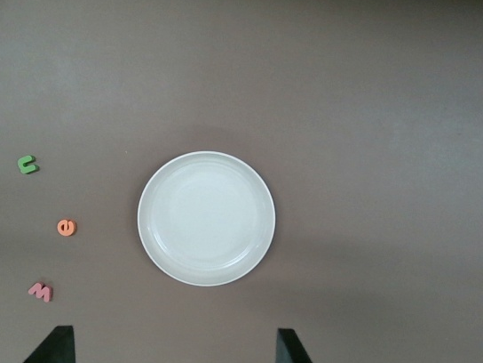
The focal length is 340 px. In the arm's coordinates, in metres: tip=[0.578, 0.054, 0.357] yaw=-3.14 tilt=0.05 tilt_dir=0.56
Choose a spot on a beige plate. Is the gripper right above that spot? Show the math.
Beige plate: pixel (207, 218)
Spot straight below the gripper: (202, 216)
Gap right in the picture ≈ 0.007 m
Gap up in the picture ≈ -0.003 m
Picture right, in the arm's axes = (cos(yaw), sin(yaw)) = (cos(-3.14), sin(-3.14)) = (-1.000, -0.002)
Picture up, in the arm's axes = (-sin(yaw), cos(yaw)) = (0.002, -1.000)
Move = gap right × picture right + gap up × picture up = 0.007 × (-1.000, -0.002) + (-0.003) × (0.002, -1.000) = (-0.007, 0.003) m
Target = tip + move = (0.578, 0.054) + (-0.007, 0.003) = (0.571, 0.057) m
Length of the move = √((-0.007)² + 0.003²) = 0.008 m
Lined up (within 0.02 m)? 0.008 < 0.02, so yes
